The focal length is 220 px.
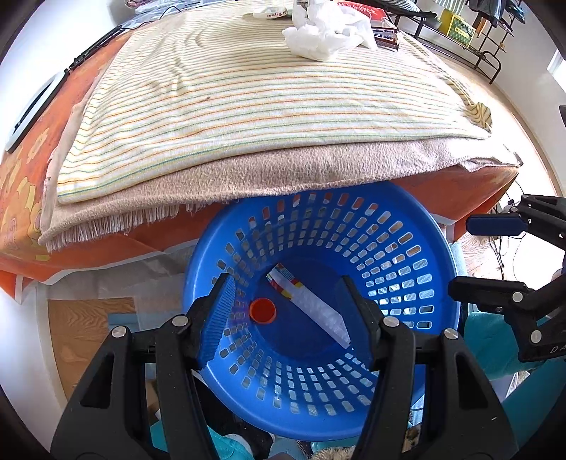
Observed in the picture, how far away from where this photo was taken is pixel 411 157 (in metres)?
0.143

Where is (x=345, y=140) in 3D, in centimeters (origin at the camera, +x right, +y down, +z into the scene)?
(4.1, -5.5, 13.5)

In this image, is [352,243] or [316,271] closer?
[352,243]

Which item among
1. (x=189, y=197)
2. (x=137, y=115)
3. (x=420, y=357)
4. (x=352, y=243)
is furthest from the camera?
(x=352, y=243)

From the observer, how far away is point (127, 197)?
11.3 cm

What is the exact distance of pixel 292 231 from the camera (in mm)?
304

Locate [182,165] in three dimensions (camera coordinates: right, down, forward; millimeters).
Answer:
(-61, -35, 118)

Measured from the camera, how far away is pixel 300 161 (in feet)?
0.420

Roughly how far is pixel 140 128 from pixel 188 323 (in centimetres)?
14.8

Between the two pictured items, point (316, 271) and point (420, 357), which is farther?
point (316, 271)

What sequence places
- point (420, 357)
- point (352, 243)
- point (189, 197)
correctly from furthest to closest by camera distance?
1. point (352, 243)
2. point (189, 197)
3. point (420, 357)

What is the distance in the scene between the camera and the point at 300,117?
141 mm

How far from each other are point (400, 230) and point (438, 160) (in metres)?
0.095

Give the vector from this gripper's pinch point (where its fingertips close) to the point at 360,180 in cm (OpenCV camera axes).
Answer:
(4.9, -6.3, 0.2)

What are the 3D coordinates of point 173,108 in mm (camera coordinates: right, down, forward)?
(-88, -92, 140)

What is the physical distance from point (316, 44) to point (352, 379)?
1.191 feet

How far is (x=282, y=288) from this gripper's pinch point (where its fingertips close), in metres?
0.259

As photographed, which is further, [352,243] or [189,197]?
[352,243]

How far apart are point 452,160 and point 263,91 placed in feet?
0.571

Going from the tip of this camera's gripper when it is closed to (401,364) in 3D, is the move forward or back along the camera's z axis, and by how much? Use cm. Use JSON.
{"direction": "back", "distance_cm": 7.8}

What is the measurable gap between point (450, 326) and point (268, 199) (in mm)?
217

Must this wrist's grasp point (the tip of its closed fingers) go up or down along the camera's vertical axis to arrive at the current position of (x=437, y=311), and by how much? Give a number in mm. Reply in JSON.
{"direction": "down", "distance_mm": 56}

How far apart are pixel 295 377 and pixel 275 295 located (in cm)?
15.8

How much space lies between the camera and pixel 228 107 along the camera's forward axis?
5.57 inches

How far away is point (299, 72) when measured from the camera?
16.4 cm

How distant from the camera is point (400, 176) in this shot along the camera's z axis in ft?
0.451

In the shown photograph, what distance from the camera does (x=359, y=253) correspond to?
0.316m
